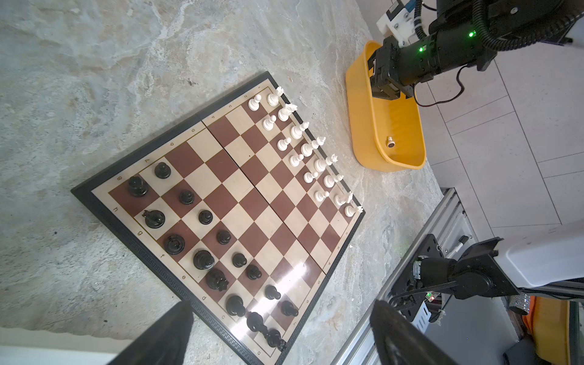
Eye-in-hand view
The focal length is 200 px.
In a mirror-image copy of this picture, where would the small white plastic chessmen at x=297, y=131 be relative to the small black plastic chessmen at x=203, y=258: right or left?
left
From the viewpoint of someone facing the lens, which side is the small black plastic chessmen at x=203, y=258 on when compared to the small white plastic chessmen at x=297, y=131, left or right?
right
